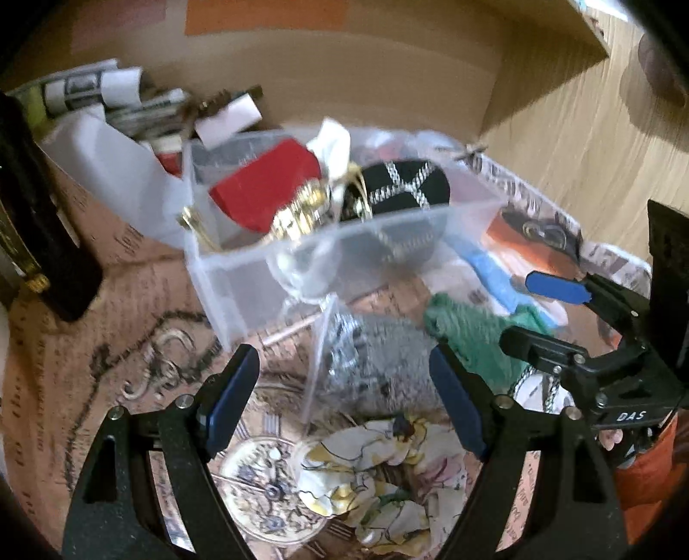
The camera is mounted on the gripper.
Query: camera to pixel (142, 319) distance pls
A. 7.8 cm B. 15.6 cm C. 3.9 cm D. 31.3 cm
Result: B
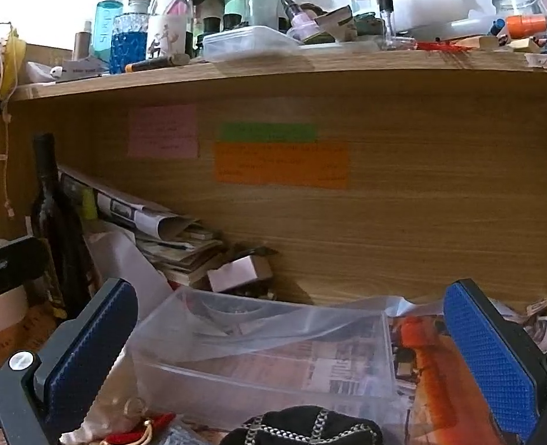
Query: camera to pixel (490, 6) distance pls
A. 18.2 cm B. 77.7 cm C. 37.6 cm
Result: C
